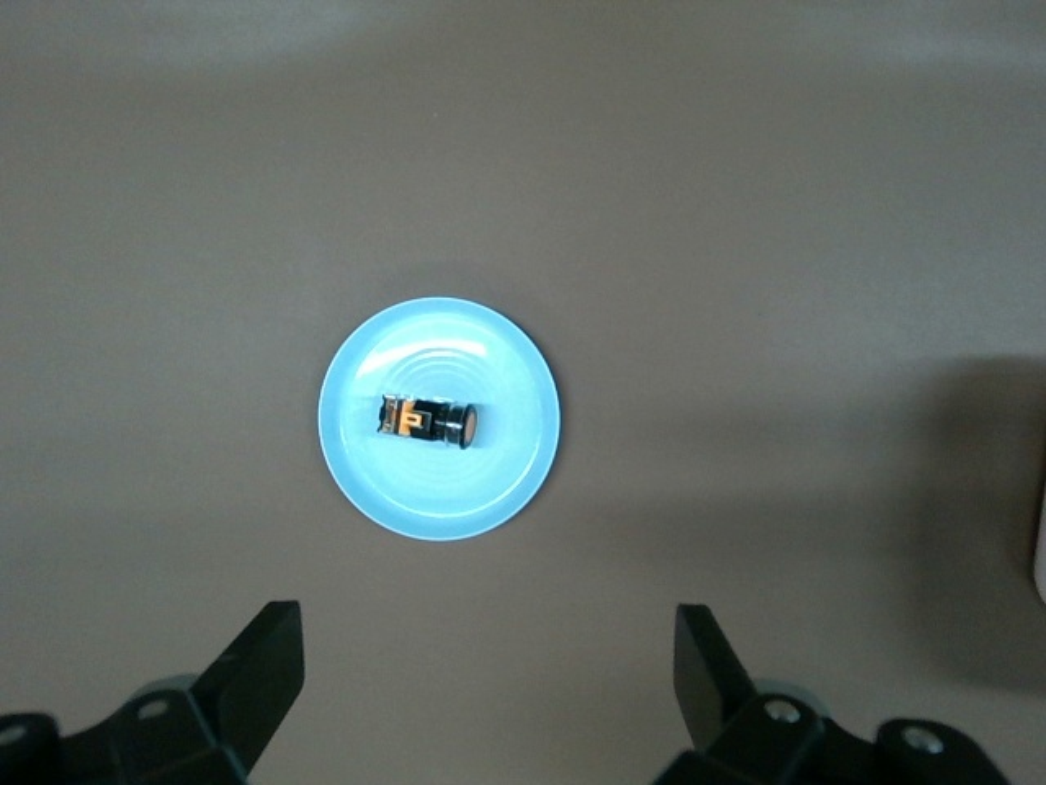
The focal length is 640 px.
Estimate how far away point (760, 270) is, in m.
0.482
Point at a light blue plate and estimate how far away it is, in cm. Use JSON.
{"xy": [433, 347], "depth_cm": 49.1}
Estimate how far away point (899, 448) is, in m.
0.480
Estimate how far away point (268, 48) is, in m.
0.498
